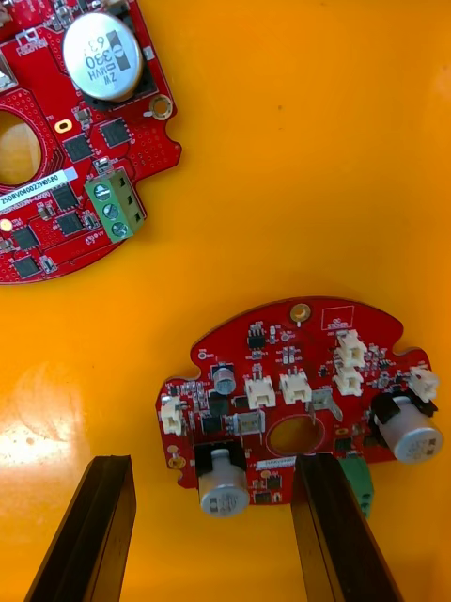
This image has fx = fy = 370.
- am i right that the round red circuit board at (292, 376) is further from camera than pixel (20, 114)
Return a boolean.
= True
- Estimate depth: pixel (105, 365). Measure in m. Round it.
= 0.12
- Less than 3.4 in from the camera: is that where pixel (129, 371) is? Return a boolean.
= False
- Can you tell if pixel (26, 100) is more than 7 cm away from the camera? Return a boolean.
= True
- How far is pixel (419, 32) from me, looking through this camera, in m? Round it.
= 0.10
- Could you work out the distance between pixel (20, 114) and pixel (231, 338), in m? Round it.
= 0.08
